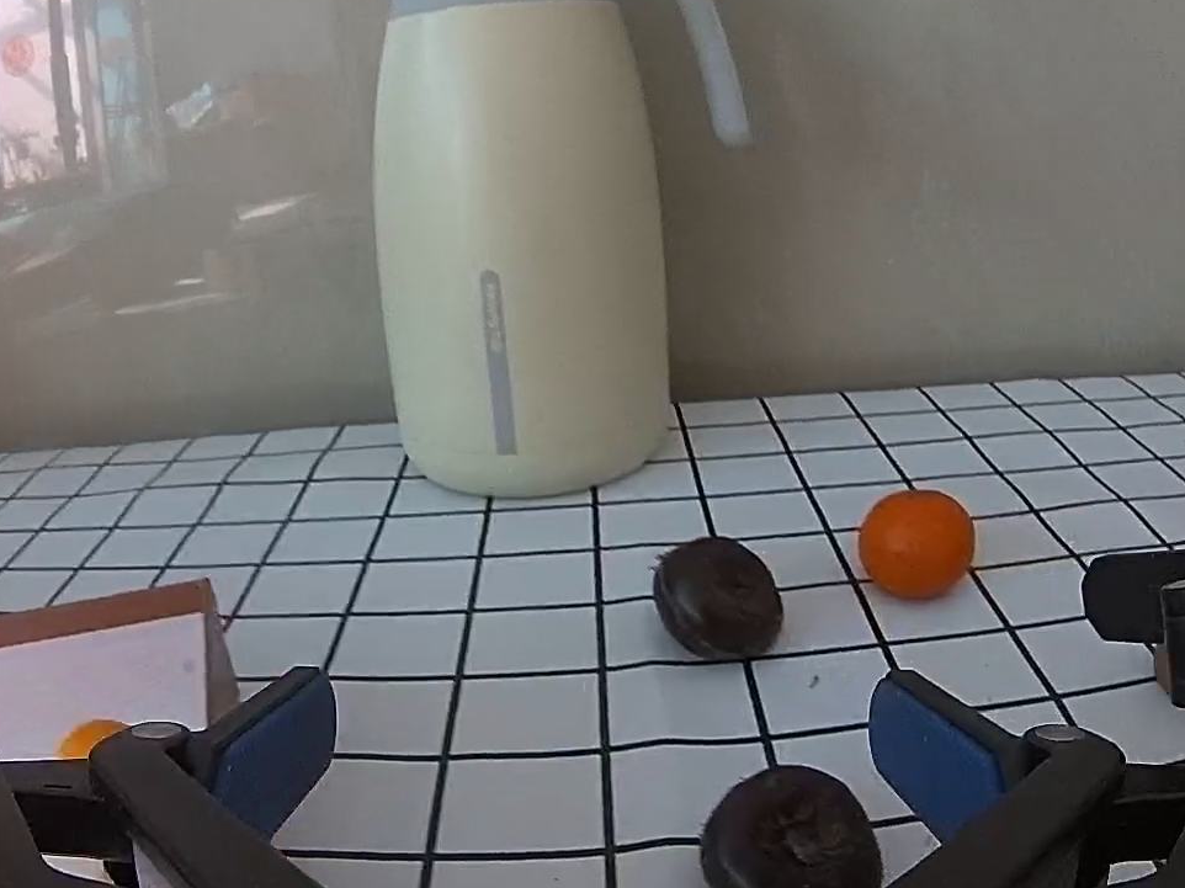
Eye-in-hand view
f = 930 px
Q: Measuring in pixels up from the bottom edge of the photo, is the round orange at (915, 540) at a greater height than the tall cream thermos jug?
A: No
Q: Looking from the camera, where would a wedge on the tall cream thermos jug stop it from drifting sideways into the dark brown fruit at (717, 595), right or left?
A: Right
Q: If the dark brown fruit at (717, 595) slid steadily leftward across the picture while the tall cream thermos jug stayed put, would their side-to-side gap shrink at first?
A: Yes
